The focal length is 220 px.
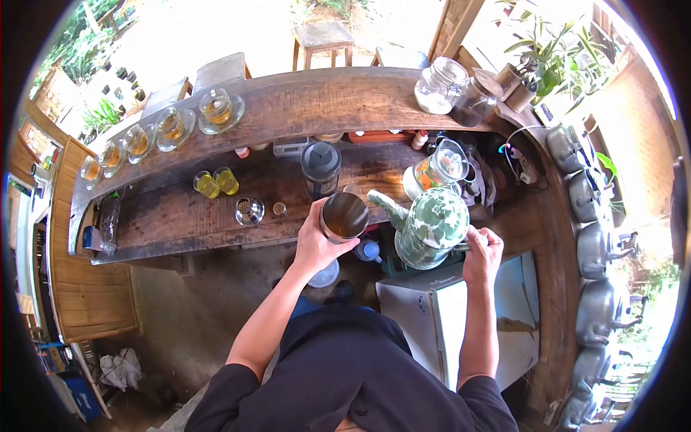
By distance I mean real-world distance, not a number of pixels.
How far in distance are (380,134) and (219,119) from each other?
0.484m

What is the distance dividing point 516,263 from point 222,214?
1.054m

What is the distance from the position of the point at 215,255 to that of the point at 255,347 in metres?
1.300

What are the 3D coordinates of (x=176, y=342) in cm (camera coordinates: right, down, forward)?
(-143.8, 107.5, 119.6)

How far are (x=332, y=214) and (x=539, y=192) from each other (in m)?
0.848

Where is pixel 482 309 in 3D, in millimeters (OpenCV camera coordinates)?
(239, 173, 321)

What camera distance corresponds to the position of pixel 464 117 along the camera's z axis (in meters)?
0.566

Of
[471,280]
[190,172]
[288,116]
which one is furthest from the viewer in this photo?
[190,172]

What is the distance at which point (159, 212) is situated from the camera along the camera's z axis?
1.814ft

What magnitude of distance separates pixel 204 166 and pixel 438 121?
745mm

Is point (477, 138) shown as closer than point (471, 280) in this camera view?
No

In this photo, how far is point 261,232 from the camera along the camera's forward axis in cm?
57.6

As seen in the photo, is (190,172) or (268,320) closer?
(268,320)

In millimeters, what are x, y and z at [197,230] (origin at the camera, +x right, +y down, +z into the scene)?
(-454, 51, 554)

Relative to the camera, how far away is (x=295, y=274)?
38.7 cm

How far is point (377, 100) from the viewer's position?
0.551 meters

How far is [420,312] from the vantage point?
0.739 m

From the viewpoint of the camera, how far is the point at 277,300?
1.206 feet

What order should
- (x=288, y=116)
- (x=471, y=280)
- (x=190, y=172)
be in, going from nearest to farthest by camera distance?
(x=471, y=280) < (x=288, y=116) < (x=190, y=172)

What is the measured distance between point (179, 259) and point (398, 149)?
1600 millimetres

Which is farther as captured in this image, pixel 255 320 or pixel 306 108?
pixel 306 108

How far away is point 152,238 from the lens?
0.527m

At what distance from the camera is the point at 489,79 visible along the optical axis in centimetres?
43.4
